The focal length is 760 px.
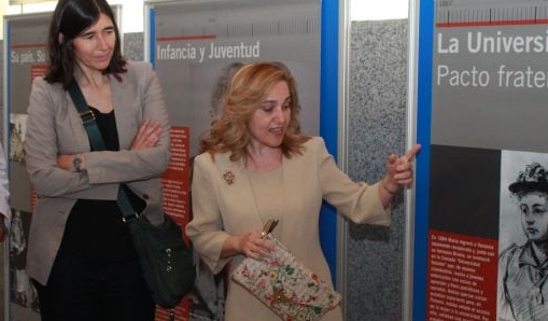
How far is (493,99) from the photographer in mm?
1993

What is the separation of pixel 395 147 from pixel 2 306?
3093 mm

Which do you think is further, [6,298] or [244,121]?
[6,298]

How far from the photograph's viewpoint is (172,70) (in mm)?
3035

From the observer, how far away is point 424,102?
2.15m

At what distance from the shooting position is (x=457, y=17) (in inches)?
80.3

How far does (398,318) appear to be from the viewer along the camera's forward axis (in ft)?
8.95

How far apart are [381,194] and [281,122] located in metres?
0.36

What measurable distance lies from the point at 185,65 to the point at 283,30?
55 centimetres

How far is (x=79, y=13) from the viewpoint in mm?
2465

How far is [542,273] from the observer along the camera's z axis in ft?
6.39

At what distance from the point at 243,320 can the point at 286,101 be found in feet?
2.22

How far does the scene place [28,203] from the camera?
4.10 m

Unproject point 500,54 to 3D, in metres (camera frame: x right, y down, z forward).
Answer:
(0.58, -0.27, 1.96)

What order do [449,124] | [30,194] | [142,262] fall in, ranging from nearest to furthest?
[449,124] < [142,262] < [30,194]

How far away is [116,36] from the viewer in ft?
8.56

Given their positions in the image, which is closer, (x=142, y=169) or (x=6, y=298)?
(x=142, y=169)

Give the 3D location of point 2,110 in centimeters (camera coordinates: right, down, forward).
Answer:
(-167, -31, 465)

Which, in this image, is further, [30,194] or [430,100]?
[30,194]

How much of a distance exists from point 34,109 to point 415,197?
129cm

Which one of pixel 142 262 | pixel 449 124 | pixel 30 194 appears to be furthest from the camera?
pixel 30 194

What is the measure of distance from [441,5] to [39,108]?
4.45 feet

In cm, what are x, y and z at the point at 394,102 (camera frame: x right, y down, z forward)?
(42, -20, 265)
